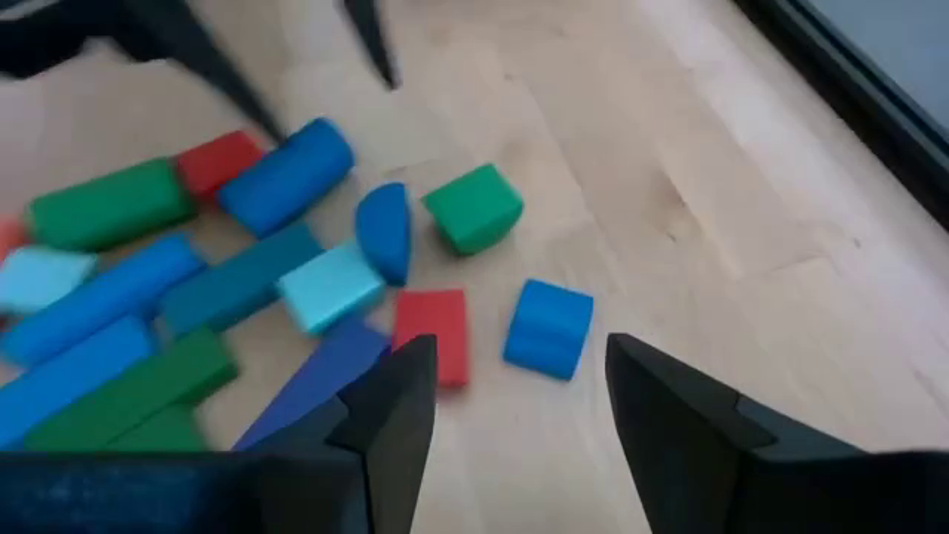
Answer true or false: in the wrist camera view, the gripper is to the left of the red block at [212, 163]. false
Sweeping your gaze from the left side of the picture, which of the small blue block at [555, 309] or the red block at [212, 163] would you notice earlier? the red block
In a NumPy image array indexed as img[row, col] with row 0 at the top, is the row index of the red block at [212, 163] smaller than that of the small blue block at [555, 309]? yes
